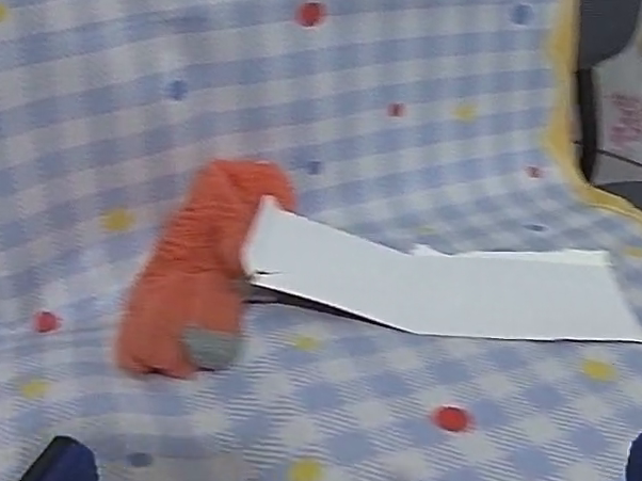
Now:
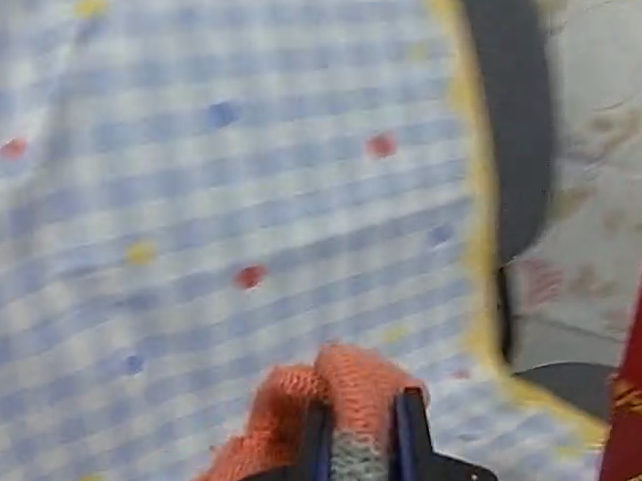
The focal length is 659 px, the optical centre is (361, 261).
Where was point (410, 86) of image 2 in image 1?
out of view
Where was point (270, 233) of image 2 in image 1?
out of view
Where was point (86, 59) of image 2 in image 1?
out of view
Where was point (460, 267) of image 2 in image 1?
[540, 55]
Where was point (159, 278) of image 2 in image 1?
out of view
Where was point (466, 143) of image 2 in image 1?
out of view
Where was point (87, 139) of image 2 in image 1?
out of view
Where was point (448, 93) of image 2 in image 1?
out of view
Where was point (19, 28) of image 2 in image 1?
out of view
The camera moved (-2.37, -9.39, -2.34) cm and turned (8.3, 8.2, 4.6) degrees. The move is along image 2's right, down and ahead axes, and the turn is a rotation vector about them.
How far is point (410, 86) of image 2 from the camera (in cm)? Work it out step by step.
Match in image 1: out of view, so can't triangulate
Depth ≈ 44.9 cm
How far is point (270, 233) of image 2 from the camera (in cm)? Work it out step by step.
Match in image 1: out of view, so can't triangulate
Depth ≈ 39.3 cm
